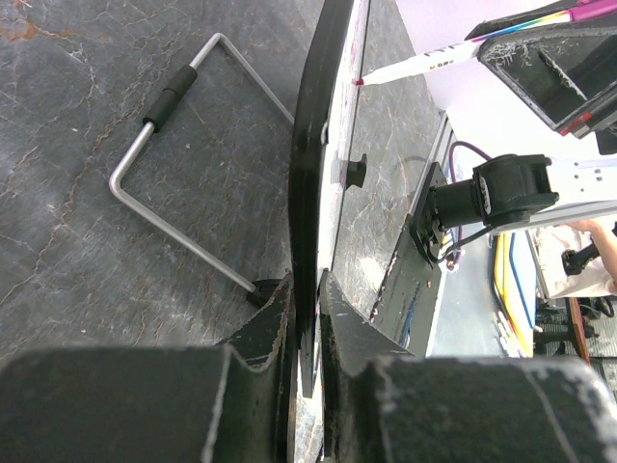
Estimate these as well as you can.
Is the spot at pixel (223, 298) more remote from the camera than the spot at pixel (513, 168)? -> No.
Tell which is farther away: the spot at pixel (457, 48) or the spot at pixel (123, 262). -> The spot at pixel (457, 48).
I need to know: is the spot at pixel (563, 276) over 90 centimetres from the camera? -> Yes.
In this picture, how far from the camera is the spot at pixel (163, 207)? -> 20.4 centimetres.
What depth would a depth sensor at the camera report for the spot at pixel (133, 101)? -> 20.2 centimetres.
